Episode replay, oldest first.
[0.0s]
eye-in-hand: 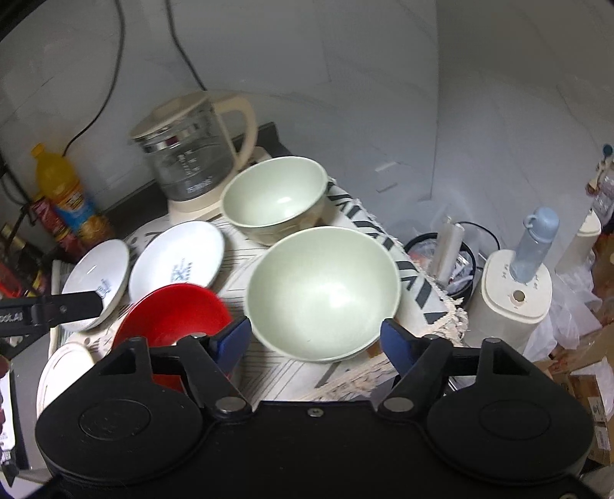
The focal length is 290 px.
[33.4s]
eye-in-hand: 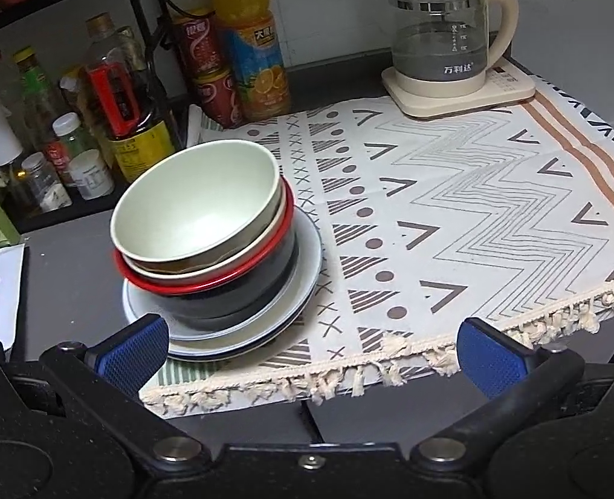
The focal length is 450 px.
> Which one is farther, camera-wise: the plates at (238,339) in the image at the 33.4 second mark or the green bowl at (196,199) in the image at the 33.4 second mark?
the green bowl
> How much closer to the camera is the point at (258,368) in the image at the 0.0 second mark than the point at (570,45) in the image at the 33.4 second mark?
44.0 cm
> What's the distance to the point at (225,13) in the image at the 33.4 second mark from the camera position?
56.0 cm
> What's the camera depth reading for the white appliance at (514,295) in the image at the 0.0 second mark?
52.8 cm
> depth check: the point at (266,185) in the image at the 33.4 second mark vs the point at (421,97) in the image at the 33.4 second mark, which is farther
the point at (421,97) in the image at the 33.4 second mark
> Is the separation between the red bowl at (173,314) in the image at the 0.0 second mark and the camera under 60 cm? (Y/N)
Y
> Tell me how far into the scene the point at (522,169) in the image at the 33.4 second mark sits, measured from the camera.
49.1 cm
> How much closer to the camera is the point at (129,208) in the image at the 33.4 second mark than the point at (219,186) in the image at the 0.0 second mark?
7.3 cm
